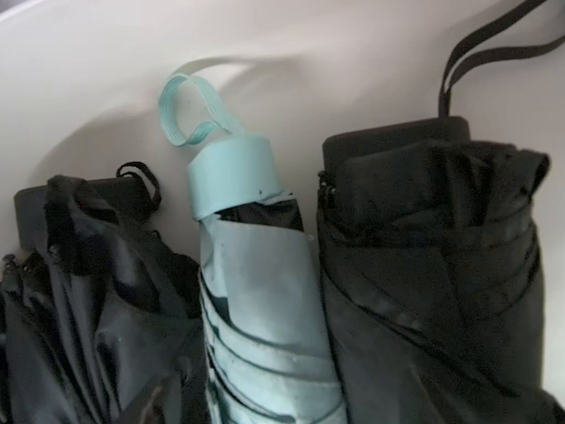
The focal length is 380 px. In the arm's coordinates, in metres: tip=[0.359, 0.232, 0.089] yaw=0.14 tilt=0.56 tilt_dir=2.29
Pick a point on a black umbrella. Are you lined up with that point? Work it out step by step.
Black umbrella: at (426, 231)
Spot straight below the gripper: (315, 346)
Error right in the image ≈ 0.033 m
Error up in the image ≈ 0.038 m
Image right, in the arm's axes = (cos(yaw), sin(yaw)) = (cos(0.14), sin(0.14)) = (0.990, 0.140)
Image up, in the arm's axes = (-sin(yaw), cos(yaw)) = (-0.140, 0.990)
Move = error right × image right + error up × image up = 0.033 × (0.990, 0.140) + 0.038 × (-0.140, 0.990) = (0.027, 0.042) m
Target = tip + move = (0.359, 0.232) + (0.027, 0.042) = (0.386, 0.274) m
Distance to move = √(0.027² + 0.042²) = 0.050 m
Lined up (within 0.02 m)? 0.050 ≥ 0.02, so no
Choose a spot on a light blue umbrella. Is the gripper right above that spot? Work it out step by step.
Light blue umbrella: at (278, 412)
Spot straight below the gripper: (315, 346)
Error right in the image ≈ -0.011 m
Error up in the image ≈ -0.018 m
Image right, in the arm's axes = (cos(yaw), sin(yaw)) = (cos(0.14), sin(0.14)) = (0.990, 0.140)
Image up, in the arm's axes = (-sin(yaw), cos(yaw)) = (-0.140, 0.990)
Move = error right × image right + error up × image up = -0.011 × (0.990, 0.140) + (-0.018) × (-0.140, 0.990) = (-0.008, -0.019) m
Target = tip + move = (0.359, 0.232) + (-0.008, -0.019) = (0.351, 0.213) m
Distance to move = √((-0.008)² + (-0.019)²) = 0.021 m
Lined up (within 0.02 m)? 0.021 ≥ 0.02, so no
